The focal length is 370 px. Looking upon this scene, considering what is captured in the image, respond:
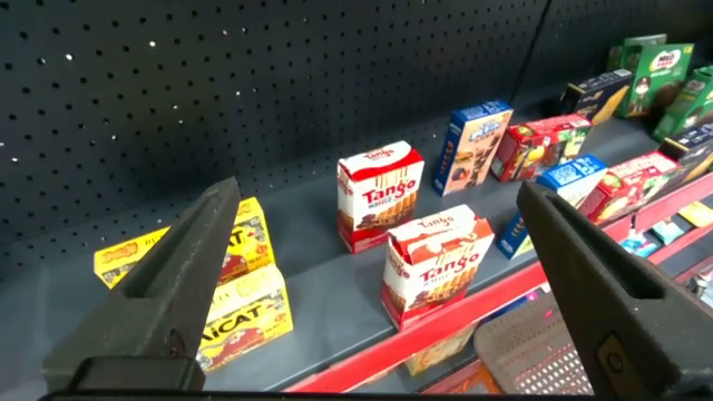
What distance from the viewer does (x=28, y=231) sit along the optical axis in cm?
43.7

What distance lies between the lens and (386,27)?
0.475m

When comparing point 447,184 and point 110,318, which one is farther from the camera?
point 447,184

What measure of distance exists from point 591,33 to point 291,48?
0.598 m

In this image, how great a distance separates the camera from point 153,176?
467 millimetres

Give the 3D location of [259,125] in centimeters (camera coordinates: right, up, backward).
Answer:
(-12.6, 9.9, -48.6)

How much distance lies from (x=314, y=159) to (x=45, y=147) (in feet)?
1.075

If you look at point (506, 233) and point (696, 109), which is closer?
point (506, 233)

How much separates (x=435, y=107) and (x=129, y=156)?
0.460 metres

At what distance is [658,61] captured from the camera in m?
0.692

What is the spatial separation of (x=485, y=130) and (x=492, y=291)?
219 millimetres

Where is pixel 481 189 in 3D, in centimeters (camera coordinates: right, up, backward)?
(21.2, 1.5, -59.5)

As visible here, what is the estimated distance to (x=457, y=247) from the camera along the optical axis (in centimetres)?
34.6

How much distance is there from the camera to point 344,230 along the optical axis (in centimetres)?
48.3

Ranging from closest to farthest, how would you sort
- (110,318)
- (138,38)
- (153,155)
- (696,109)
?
(110,318) → (138,38) → (153,155) → (696,109)

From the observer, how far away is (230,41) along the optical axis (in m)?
0.401

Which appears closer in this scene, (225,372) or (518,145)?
(225,372)

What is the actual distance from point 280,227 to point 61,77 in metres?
0.298

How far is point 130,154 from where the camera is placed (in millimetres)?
435

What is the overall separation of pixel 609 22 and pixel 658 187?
356 mm

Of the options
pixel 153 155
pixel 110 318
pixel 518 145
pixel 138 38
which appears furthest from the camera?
pixel 518 145

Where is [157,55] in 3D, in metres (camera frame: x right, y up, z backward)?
(-0.206, 0.152, -0.379)

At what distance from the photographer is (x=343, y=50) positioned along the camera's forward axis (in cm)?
46.9
